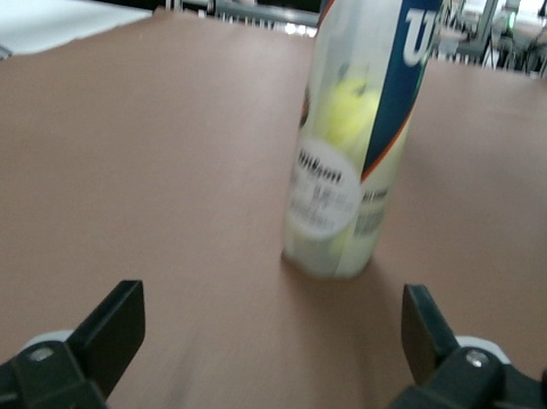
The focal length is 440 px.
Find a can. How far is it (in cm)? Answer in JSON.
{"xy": [379, 17], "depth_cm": 24.6}
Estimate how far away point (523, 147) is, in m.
0.680
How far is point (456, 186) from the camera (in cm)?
50.9
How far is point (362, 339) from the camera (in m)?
0.272
